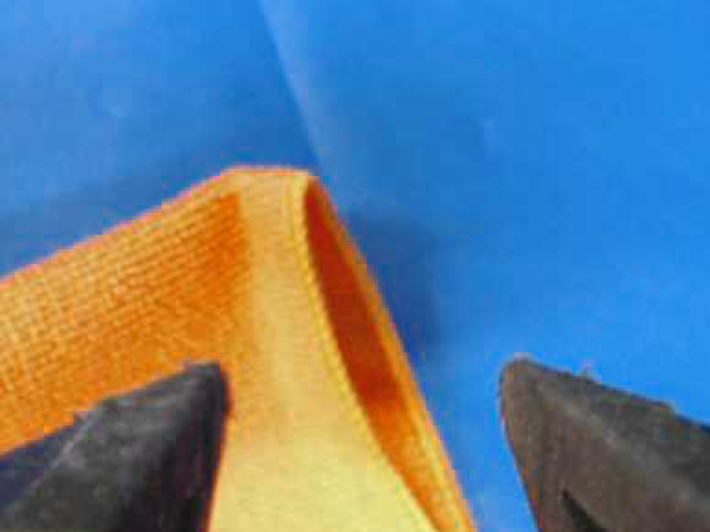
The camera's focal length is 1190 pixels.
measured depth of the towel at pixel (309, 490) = 24 centimeters.
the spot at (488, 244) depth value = 27 centimeters.
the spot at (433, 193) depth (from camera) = 27 centimeters.
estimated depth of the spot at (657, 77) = 28 centimeters.
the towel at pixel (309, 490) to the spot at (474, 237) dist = 7 centimeters.
